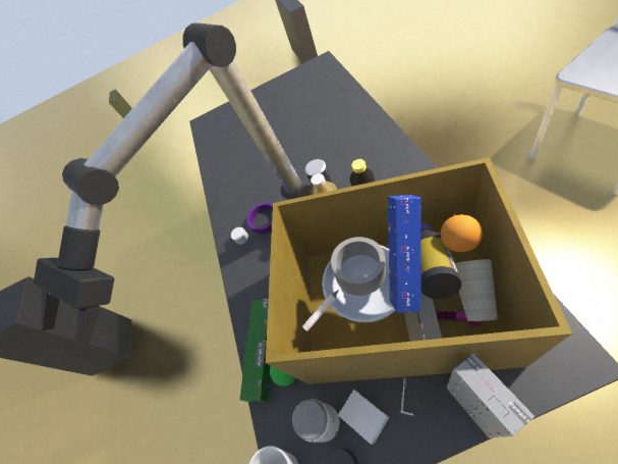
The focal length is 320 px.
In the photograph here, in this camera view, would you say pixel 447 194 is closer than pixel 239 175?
Yes

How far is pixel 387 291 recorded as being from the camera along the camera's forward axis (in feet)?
2.012

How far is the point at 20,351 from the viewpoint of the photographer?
1.393 m

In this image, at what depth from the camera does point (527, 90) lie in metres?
1.917

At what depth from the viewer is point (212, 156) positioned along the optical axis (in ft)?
3.785

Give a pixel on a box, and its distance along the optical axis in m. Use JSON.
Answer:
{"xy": [404, 252], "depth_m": 0.484}

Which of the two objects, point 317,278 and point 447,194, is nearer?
point 447,194

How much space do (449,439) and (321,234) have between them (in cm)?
44.0

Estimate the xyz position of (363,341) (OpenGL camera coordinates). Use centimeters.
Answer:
(11.4, -22.4, -66.9)

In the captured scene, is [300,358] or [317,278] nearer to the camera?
[300,358]

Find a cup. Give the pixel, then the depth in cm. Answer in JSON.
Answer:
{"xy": [478, 290], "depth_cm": 56.3}

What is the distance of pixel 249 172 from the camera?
3.441 feet

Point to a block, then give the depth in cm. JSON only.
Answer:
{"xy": [363, 416], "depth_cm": 56.6}

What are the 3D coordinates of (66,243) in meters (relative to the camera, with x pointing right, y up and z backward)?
(-0.351, -0.016, -0.471)

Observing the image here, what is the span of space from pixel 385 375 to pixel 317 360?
195mm

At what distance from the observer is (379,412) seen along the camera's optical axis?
0.562 metres

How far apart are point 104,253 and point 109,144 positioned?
213.3 centimetres

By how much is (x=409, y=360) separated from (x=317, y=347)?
0.795 feet

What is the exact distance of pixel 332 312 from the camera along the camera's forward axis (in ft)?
2.363

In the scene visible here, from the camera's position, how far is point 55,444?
1620 millimetres
